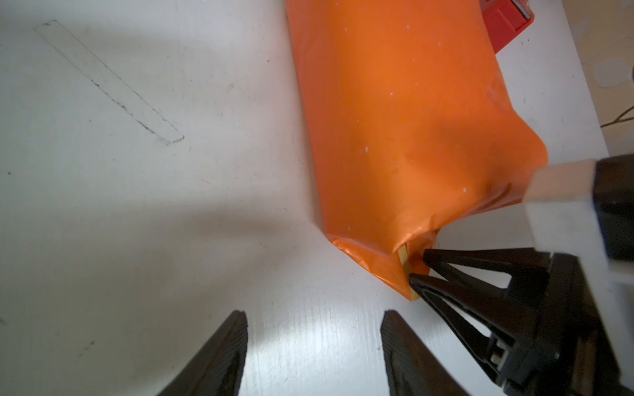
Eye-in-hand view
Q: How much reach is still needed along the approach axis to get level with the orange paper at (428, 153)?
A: 57mm more.
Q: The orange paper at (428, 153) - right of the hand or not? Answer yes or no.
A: yes
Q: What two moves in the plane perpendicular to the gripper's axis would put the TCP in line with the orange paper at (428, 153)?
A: The gripper should go 63mm to the right and 54mm up.
